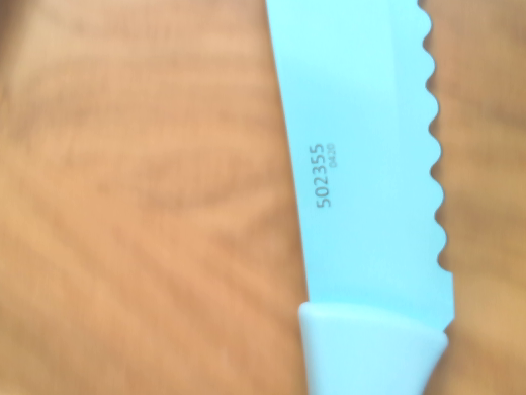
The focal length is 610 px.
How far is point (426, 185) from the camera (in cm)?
14.3
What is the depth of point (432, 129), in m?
0.146
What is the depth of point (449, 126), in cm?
14.6
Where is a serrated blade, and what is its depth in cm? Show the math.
Pixel: (352, 91)
Endpoints: (286, 127), (436, 109)
Apparent span = sqrt((436 - 286)^2 + (127 - 109)^2) = 151 px
True span ≈ 3.5 cm
Distance from the camera = focal length * true span / apparent span = 610 * 3.5 / 151 = 14.1 cm
